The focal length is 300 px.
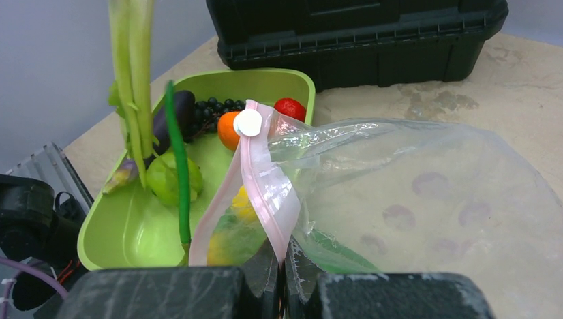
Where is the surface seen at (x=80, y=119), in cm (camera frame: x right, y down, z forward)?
(-44.9, -8.9, 66.4)

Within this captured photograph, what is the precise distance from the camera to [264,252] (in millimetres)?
107

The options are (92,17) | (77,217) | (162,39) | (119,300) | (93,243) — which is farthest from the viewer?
(162,39)

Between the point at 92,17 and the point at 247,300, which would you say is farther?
the point at 92,17

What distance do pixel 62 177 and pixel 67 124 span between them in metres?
0.139

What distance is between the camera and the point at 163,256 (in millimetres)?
423

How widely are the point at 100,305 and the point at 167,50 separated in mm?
782

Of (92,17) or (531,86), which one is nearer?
(531,86)

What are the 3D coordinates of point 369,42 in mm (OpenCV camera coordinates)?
(126, -168, 423)

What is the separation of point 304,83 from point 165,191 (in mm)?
260

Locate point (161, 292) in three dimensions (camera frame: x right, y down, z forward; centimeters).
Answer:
(-1.3, 1.4, 3.2)

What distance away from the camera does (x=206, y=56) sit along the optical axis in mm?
707

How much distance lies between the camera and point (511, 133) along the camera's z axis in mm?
408

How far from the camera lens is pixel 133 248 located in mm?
439

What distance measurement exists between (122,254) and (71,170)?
273 mm

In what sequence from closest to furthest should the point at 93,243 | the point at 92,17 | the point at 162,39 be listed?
the point at 93,243 → the point at 92,17 → the point at 162,39

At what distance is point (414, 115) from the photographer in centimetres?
46.7

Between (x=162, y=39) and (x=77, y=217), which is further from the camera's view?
(x=162, y=39)

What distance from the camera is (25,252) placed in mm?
378

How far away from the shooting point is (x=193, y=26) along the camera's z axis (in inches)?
28.72

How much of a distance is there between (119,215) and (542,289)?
1.745 feet

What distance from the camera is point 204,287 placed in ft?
0.106

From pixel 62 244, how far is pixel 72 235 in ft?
0.062
